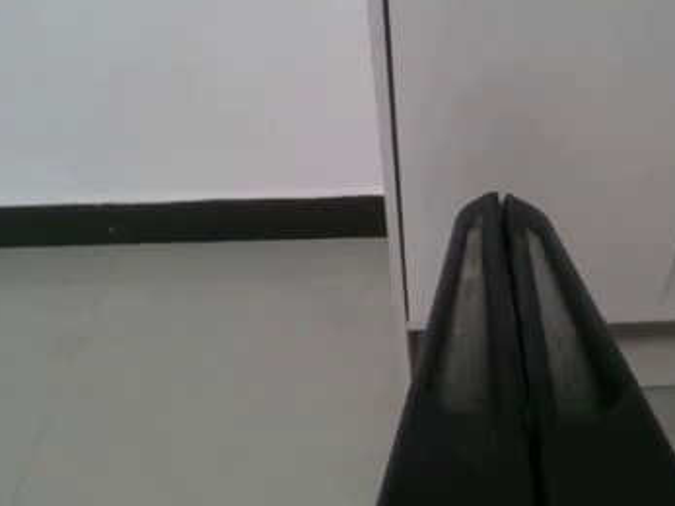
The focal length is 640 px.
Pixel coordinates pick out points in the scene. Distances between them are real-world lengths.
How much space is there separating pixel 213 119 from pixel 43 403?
0.35 metres

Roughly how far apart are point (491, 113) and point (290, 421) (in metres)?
0.40

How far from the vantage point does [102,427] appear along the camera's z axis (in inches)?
27.44

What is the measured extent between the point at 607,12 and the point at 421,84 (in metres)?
0.12

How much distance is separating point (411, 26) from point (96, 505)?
53.8 cm

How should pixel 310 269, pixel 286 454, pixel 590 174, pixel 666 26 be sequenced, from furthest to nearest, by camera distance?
pixel 310 269 > pixel 286 454 > pixel 590 174 > pixel 666 26

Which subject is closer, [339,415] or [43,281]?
[339,415]

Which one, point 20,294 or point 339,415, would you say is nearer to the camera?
point 339,415

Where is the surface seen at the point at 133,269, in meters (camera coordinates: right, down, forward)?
(-0.243, 0.019, 0.822)

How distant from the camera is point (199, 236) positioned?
81.5cm

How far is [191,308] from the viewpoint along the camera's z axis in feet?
2.54

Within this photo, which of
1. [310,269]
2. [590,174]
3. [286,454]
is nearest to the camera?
[590,174]

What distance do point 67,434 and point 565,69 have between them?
60.4 cm

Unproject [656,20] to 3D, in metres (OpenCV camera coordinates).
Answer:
(0.186, -0.137, 0.341)

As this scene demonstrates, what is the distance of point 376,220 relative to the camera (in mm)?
783

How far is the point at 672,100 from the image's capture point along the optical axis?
0.38 metres

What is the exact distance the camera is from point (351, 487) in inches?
24.14

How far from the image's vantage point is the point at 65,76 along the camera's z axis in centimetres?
69.8

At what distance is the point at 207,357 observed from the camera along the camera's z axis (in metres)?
0.73

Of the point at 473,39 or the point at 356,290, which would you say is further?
the point at 356,290

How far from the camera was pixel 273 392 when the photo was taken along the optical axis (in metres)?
0.69

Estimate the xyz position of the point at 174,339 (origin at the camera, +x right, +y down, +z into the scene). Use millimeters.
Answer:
(-178, 96, 751)

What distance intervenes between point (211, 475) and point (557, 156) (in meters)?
0.45
